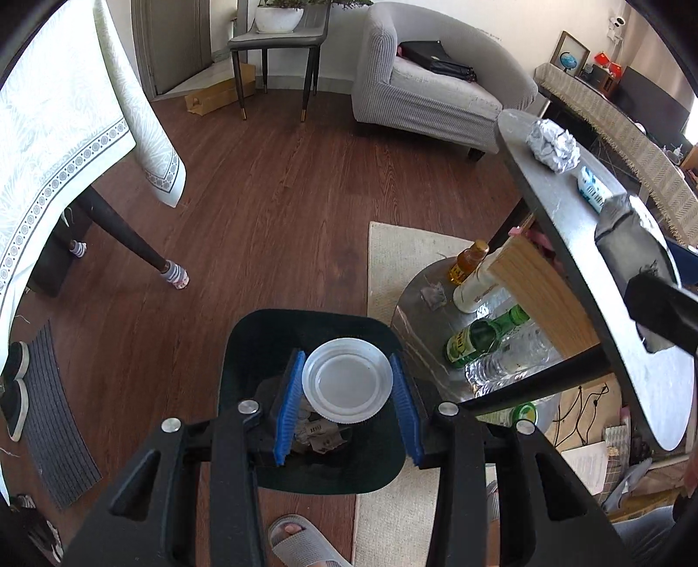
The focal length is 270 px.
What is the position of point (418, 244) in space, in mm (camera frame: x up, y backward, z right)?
(134, -780, 215)

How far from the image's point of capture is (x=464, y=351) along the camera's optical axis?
0.410 metres

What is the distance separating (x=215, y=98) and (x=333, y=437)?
158.9cm

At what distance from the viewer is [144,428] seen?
0.432m

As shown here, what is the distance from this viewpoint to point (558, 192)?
148 mm

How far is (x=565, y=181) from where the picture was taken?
0.543ft

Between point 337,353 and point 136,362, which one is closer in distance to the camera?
point 337,353

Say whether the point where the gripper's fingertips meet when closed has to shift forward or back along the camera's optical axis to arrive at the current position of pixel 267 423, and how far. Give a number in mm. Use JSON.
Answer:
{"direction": "back", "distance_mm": 59}

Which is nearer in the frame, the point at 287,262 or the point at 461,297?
the point at 461,297

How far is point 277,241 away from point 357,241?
0.225 metres

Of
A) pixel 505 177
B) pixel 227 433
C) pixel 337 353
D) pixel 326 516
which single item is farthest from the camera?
pixel 505 177

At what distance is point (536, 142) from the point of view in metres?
0.155

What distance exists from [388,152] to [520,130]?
0.904m

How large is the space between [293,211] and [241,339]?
0.545 m

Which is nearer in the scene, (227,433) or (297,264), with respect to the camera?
(227,433)

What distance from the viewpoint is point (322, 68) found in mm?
1149

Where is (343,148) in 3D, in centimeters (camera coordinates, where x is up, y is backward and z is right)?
(56.5, -97.8, -1.5)

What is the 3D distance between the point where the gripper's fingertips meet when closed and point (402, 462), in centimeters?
21.5

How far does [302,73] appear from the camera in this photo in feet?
3.902

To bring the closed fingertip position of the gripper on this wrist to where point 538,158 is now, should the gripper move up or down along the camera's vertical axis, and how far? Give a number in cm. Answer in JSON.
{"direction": "up", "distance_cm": 14.5}

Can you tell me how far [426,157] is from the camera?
103.9cm

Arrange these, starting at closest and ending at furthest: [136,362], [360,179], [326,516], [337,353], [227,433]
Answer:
[227,433] → [337,353] → [326,516] → [136,362] → [360,179]

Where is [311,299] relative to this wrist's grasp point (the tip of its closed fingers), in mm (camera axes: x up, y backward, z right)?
(8, -522, -85)

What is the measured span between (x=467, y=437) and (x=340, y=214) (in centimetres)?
78.4

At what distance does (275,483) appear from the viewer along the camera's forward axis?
0.246m

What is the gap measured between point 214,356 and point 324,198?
57.1 cm

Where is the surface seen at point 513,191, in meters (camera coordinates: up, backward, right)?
(0.471, -1.052, 0.807)
